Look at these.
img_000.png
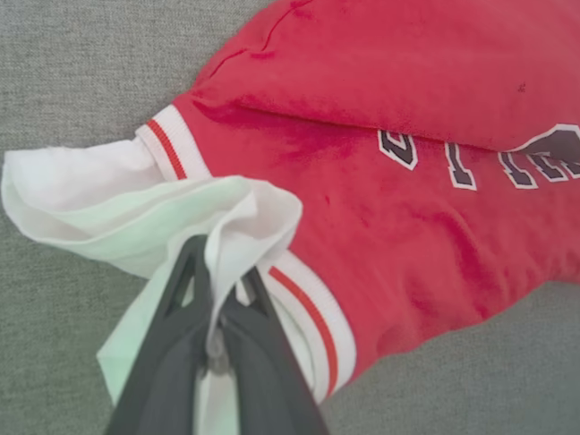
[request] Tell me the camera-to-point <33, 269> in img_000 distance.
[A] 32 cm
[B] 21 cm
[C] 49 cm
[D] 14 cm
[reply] [D]
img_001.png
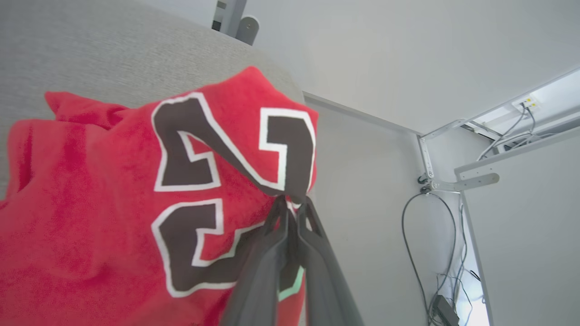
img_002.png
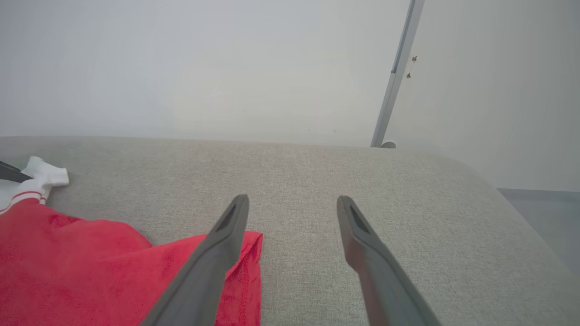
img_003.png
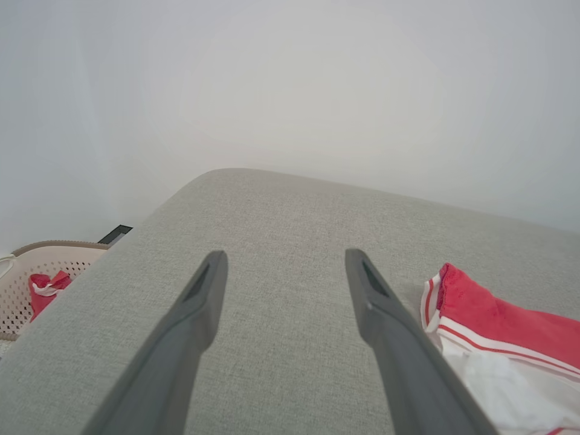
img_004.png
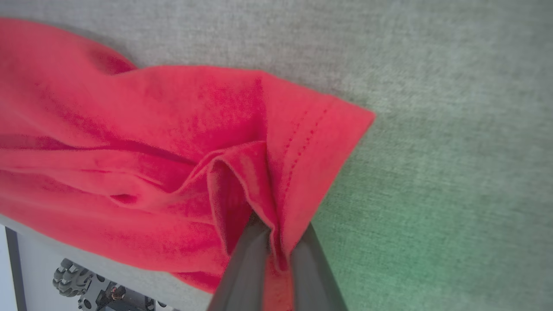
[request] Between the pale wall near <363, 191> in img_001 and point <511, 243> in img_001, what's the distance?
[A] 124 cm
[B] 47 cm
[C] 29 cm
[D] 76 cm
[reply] [B]
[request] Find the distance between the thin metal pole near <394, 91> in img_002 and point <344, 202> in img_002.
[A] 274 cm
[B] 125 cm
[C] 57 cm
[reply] [C]
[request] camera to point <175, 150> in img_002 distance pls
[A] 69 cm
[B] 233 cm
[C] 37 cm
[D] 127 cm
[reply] [C]
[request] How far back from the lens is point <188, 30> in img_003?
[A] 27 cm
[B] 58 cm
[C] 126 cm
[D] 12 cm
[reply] [B]
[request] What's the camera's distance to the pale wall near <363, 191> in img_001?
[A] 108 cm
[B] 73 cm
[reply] [B]
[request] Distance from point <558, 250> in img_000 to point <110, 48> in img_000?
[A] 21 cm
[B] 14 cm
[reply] [A]
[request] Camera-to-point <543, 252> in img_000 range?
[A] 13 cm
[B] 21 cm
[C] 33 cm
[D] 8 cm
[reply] [B]
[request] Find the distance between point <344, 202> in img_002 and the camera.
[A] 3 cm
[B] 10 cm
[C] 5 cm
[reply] [B]
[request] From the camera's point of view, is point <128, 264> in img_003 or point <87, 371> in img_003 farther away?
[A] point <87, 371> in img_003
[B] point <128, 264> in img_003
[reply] [B]
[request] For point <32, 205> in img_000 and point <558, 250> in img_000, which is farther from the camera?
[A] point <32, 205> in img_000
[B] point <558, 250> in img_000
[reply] [B]
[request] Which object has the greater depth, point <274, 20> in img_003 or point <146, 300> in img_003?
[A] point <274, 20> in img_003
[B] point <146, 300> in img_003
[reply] [A]
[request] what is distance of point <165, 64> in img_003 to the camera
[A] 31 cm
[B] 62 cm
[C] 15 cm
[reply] [B]
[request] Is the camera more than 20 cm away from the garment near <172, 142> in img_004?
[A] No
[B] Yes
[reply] [A]
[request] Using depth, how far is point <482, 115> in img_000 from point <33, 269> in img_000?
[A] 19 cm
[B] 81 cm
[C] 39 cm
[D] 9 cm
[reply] [A]
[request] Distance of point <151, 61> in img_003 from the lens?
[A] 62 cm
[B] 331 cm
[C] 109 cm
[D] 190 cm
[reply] [A]
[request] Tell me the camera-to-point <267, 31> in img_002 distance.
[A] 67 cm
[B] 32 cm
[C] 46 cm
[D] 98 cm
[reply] [C]
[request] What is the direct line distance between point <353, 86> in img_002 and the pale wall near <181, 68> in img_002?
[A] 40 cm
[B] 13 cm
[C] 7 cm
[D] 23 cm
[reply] [A]
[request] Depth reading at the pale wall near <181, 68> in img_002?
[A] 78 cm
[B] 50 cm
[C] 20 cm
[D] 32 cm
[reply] [B]
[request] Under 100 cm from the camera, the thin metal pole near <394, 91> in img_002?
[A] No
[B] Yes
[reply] [B]
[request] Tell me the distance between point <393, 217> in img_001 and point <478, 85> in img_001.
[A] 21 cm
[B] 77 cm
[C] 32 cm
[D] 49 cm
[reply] [D]
